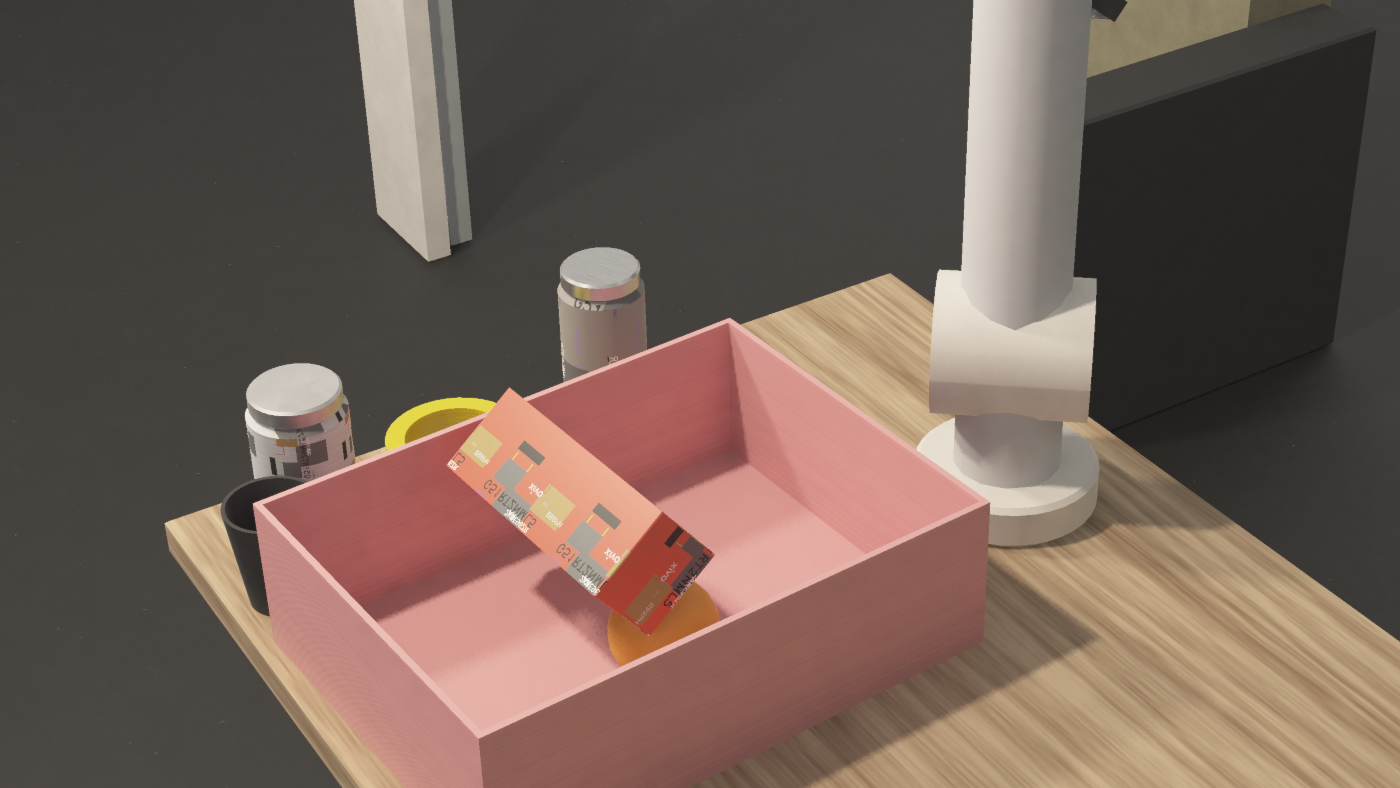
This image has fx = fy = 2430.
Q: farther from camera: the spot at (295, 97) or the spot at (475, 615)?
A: The spot at (295, 97).
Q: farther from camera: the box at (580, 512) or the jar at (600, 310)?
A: The jar.
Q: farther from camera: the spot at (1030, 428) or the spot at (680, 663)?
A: The spot at (1030, 428).
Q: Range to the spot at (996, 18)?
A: 1.63 metres.
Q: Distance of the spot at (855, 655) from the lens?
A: 1.62 metres.
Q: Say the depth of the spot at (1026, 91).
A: 1.64 metres.
